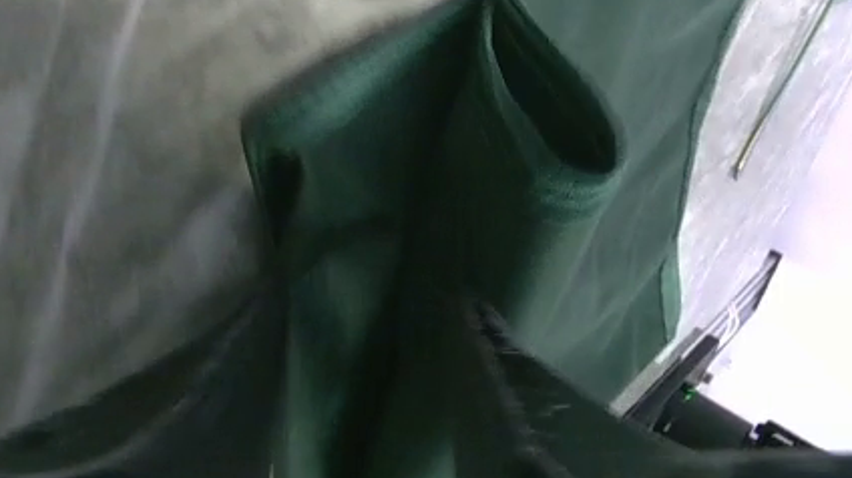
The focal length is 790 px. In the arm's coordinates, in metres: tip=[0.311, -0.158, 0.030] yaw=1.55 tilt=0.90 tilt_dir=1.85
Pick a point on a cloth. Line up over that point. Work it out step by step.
Cloth: at (503, 143)
Spot straight below the gripper: (310, 264)
Gap right in the picture ≈ 0.037 m
Gap up in the picture ≈ 0.019 m
Picture right, in the arm's axes = (cos(yaw), sin(yaw)) = (cos(1.55), sin(1.55)) = (0.021, 1.000)
Picture up, in the arm's axes = (-sin(yaw), cos(yaw)) = (-1.000, 0.021)
Move = gap right × picture right + gap up × picture up = 0.037 × (0.021, 1.000) + 0.019 × (-1.000, 0.021) = (-0.018, 0.037) m
Goal = tip + move = (0.311, -0.158) + (-0.018, 0.037) = (0.293, -0.121) m
Distance to move = √((-0.018)² + 0.037²) = 0.041 m
Lined up before moving (within 0.02 m)? 0.041 ≥ 0.02, so no
